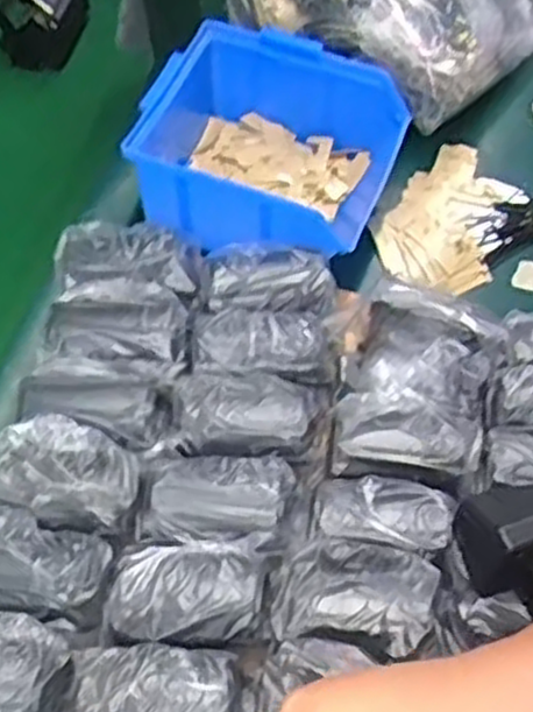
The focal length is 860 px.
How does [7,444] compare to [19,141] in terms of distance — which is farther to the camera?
[19,141]

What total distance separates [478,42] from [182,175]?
224mm

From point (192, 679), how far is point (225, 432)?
118 millimetres

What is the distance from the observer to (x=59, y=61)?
2.130ft

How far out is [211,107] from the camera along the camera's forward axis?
1.909 feet

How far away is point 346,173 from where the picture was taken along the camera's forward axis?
0.555m

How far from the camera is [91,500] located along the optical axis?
15.32 inches

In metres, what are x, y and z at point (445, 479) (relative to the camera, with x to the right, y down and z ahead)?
(0.085, 0.058, 0.401)

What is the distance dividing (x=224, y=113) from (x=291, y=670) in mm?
377

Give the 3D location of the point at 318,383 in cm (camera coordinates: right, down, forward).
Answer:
(2.6, 1.4, 43.8)

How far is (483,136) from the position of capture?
594 millimetres

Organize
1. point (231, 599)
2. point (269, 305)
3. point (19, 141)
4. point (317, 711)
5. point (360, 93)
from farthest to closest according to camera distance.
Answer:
point (19, 141) > point (360, 93) > point (269, 305) > point (231, 599) > point (317, 711)

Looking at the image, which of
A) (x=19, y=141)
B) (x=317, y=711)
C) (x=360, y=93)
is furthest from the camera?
(x=19, y=141)

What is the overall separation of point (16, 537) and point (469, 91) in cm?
39.7

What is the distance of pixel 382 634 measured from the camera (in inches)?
13.87

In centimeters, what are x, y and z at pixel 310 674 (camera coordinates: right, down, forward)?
(1.7, 12.9, 33.9)

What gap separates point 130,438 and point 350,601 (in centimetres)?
13.1

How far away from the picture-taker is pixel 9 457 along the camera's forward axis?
0.399 metres

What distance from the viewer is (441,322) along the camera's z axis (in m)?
0.441

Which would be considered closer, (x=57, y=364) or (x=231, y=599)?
(x=231, y=599)

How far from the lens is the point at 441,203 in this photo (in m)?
0.557

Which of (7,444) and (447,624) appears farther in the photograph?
(7,444)

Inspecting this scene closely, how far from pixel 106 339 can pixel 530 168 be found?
1.013 feet
